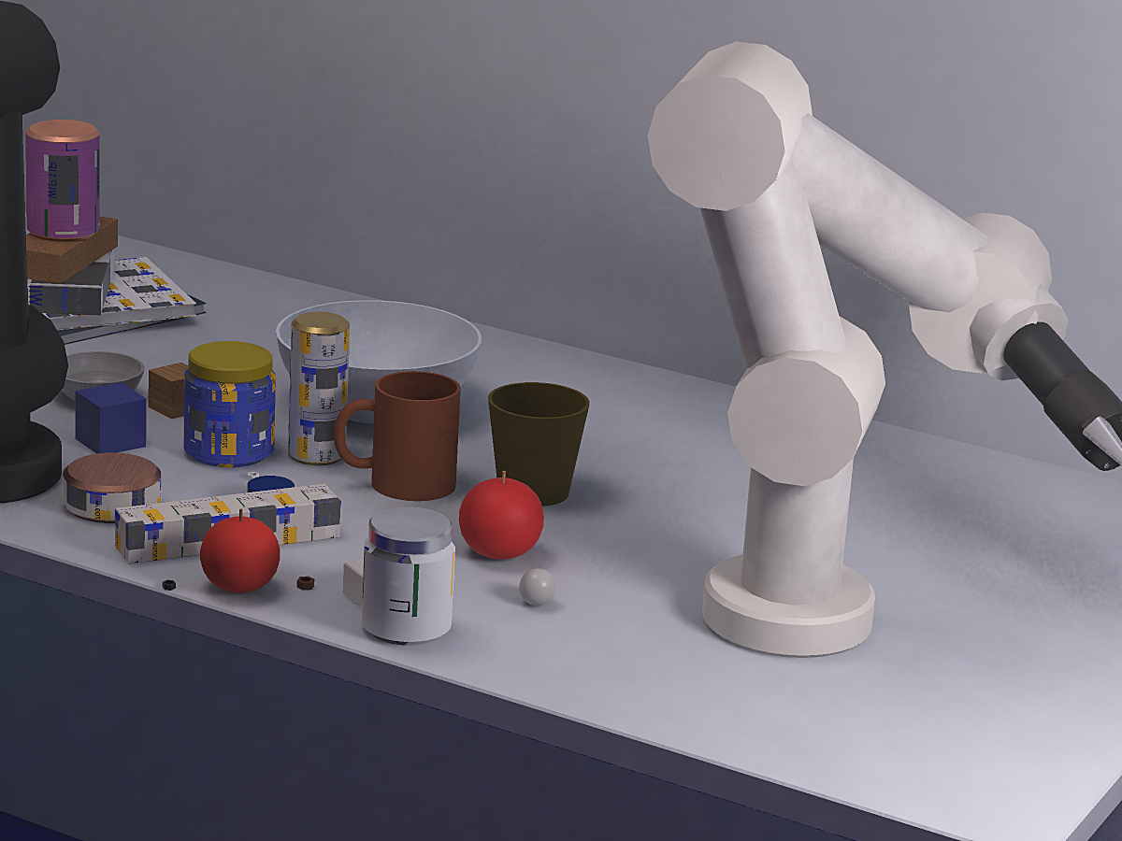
[request] Is the breadth of the jar at pixel <229, 404> smaller than 5 cm? Write 1 for yes and 0 for no.
[reply] 0
[request] Sanity check: how long is the jar at pixel <229, 404> really? (in cm) Just the number.
[reply] 12
[request] Please work out how wide the can at pixel <109, 485> is. (in cm) Just the number.
[reply] 8
[request] Find the true width of the cube at pixel <110, 419>. (in cm) Just the number.
[reply] 6
